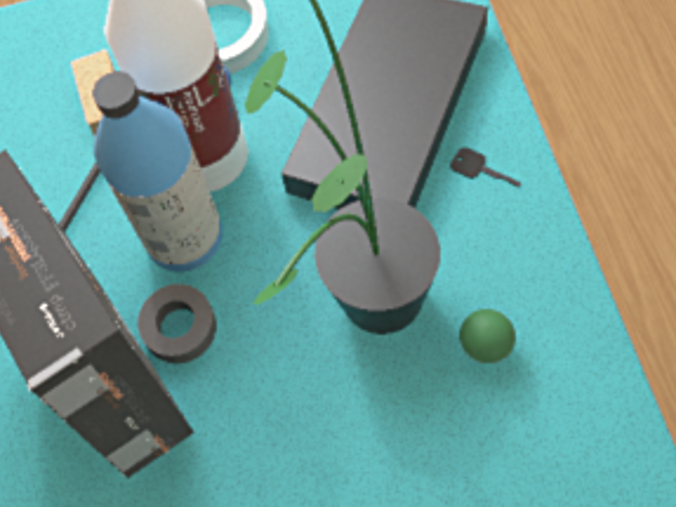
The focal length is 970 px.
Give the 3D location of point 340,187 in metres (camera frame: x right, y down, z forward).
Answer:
(0.001, -0.039, 0.579)

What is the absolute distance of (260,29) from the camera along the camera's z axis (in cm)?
87.9

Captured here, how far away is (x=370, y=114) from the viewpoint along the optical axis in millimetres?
815

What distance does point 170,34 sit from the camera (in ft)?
2.162

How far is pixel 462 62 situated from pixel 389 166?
116 mm

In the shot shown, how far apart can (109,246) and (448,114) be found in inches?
12.12

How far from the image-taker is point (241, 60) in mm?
880

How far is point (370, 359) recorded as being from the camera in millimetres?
759

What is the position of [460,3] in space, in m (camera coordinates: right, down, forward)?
(0.106, -0.218, 0.858)

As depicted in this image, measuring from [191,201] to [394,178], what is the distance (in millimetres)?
167

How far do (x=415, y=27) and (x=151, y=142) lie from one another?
0.985 ft

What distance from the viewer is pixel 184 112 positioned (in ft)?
2.384

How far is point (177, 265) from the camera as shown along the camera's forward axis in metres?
0.792

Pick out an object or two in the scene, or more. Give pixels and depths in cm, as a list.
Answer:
- box (392, 93): 82.3 cm
- bottle (168, 38): 66.0 cm

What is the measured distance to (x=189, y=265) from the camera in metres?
0.795
